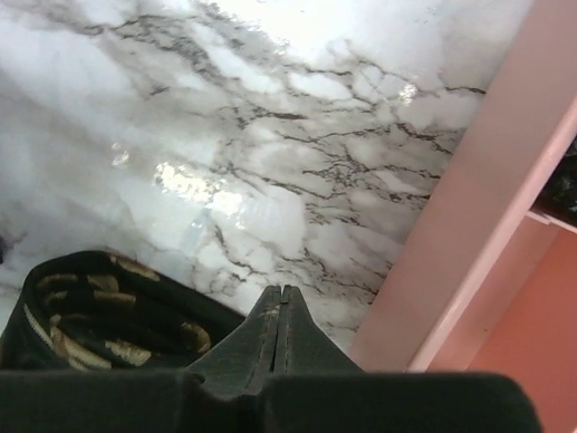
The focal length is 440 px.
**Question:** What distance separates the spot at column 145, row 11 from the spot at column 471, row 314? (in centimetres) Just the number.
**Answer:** 18.1

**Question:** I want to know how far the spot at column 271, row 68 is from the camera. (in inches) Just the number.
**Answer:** 6.7

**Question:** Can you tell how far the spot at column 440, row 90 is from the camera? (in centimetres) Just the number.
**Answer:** 16.6

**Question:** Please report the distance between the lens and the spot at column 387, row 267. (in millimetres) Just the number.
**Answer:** 189

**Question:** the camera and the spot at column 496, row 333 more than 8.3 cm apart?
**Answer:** Yes

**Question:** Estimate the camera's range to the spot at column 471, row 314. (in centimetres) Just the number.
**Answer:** 18.9

